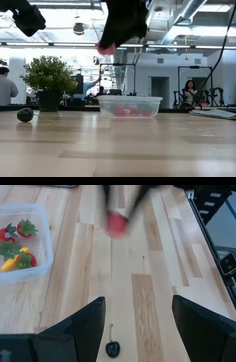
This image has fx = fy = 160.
fingertip approach offset of the stemmed berry near [112, 348] = 10.7 cm.
Wrist camera up/down from the gripper's centerline toward the stemmed berry near [112, 348] = Down.
the stemmed berry near [112, 348] L/R of the gripper = Left.
